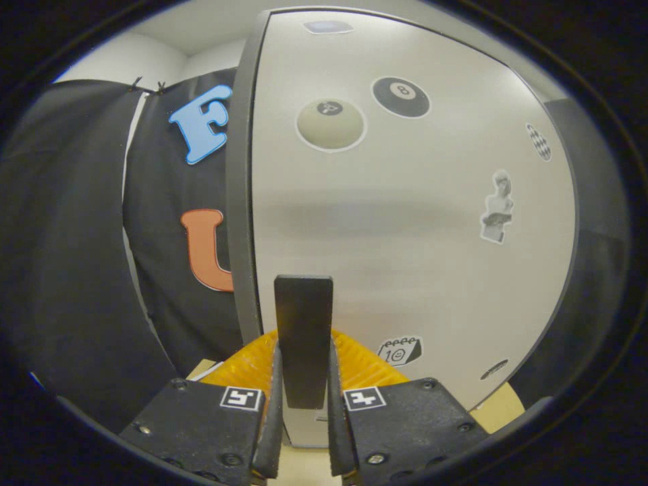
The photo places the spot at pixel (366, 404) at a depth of 0.056 m.
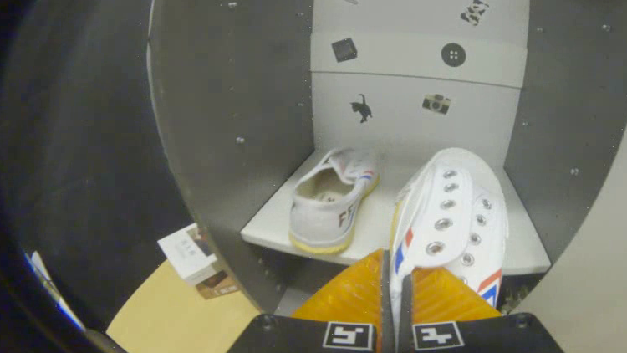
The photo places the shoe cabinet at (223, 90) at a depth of 0.254 m.
